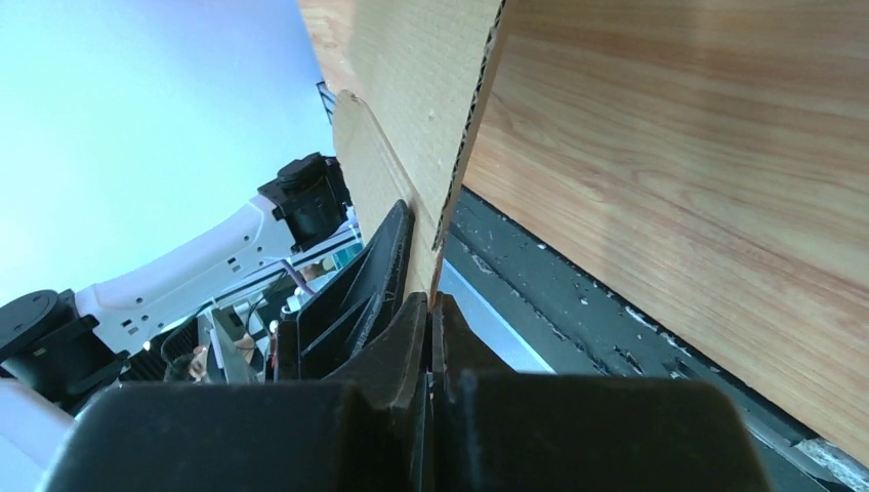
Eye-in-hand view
**How far ahead along the tool axis is the cardboard seen at (408,142) from the TCP? A rough figure will do.**
3 inches

**Does the ray from the fingers go within 0.7 inches of the cardboard seen at (408,142)? (yes/no)**
Yes

